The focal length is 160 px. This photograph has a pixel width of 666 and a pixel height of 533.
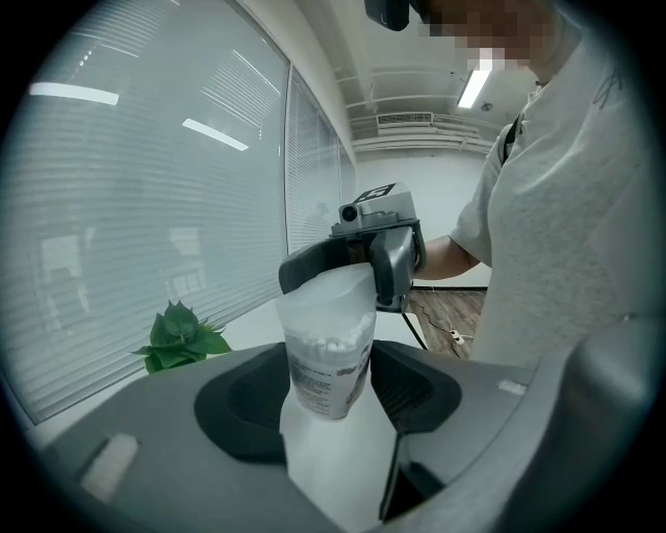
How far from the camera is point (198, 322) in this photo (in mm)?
220

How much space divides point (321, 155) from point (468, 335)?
2340 mm

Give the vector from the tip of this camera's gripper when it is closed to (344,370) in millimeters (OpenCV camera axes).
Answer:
(-2, -1, -40)

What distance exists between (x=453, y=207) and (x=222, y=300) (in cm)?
342.7

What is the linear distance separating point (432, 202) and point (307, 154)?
254.1 centimetres

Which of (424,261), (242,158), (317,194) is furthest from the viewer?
(317,194)

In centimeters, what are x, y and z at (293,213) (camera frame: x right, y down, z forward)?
(-21.6, -29.2, 84.1)

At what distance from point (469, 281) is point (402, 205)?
3.62m

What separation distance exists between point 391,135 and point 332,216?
6.571ft

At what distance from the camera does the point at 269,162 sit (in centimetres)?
62.7

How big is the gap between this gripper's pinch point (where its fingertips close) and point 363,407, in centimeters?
21.6

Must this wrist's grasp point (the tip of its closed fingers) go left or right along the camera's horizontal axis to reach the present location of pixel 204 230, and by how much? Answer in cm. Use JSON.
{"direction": "left", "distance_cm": 40.2}

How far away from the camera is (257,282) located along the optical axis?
630 mm

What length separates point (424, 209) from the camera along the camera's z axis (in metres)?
2.52

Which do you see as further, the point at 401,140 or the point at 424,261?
the point at 401,140

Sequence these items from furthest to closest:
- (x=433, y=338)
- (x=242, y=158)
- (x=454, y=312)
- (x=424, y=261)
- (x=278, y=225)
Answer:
(x=454, y=312) → (x=433, y=338) → (x=278, y=225) → (x=242, y=158) → (x=424, y=261)

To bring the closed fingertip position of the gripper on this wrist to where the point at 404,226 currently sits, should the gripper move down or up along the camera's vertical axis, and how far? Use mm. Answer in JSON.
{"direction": "up", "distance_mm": 95}

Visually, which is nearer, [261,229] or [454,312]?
[261,229]

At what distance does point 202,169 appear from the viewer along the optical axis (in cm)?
35.4

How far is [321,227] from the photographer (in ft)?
3.98

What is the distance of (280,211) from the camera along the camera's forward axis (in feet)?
2.44

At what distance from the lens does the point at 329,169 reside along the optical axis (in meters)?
1.34

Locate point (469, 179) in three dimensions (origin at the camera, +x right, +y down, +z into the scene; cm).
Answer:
(259.4, -163.7, 217.8)

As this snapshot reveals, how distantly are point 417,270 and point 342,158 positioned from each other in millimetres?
2142

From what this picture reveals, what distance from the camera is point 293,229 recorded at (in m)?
0.85

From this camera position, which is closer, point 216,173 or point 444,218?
point 216,173

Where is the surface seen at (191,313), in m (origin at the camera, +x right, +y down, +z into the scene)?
(-0.254, 0.087, 0.221)
